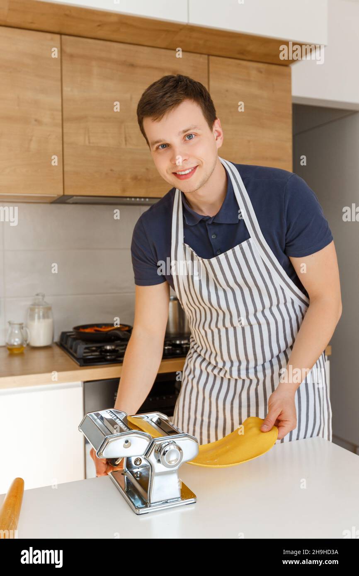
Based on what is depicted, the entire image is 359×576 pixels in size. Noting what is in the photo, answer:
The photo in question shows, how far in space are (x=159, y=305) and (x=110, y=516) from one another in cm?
68

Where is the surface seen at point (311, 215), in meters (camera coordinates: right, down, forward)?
(0.30, -0.16, 1.13)

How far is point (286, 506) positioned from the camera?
2.21 feet

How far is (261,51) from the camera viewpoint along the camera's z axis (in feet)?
6.31

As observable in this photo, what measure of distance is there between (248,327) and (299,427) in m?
0.27

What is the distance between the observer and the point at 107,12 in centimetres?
160

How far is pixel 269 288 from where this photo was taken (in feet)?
3.99

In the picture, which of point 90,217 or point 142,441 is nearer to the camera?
point 142,441

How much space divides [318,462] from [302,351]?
313 mm

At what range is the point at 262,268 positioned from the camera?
1.20m

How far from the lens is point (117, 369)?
167 centimetres

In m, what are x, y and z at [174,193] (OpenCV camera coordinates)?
(-0.01, -0.25, 1.32)

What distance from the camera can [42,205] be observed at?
82.8 inches

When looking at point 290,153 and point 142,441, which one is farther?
point 290,153

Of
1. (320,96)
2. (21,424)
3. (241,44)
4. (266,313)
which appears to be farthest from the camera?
(320,96)

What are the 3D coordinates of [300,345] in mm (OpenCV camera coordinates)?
(265, 126, 1101)

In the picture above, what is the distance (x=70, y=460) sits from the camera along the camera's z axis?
164 centimetres

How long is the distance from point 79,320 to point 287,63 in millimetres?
1378

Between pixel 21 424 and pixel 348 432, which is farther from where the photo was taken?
pixel 348 432

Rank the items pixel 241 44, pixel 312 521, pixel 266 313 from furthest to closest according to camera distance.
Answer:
pixel 241 44 > pixel 266 313 > pixel 312 521

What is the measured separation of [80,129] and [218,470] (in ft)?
4.44

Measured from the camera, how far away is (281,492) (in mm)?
717

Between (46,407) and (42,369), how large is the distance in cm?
12
